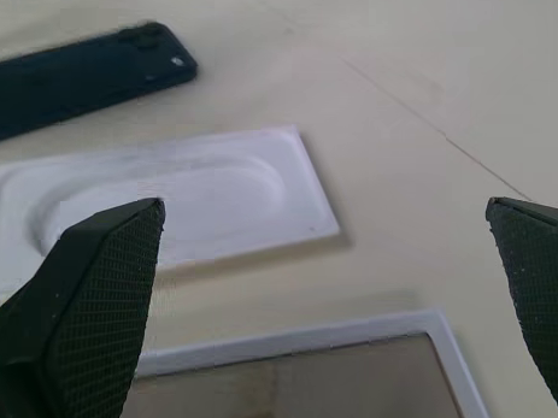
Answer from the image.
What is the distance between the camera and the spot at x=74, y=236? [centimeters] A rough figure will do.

The distance between the lens and the spot at x=74, y=236 is 8 centimeters.

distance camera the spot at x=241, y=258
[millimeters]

The z-distance from the camera to the spot at x=241, y=258 is 212 millimeters.

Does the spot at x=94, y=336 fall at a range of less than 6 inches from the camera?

yes

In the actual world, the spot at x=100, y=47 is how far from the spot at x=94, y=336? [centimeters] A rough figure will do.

The Euclidean distance from the spot at x=100, y=47 to the spot at x=94, y=336 measures 28 centimeters.

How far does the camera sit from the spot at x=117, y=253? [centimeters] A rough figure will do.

Relative to the camera, the spot at x=117, y=253 sits at a depth of 8 centimeters.

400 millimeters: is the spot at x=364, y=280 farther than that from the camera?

no

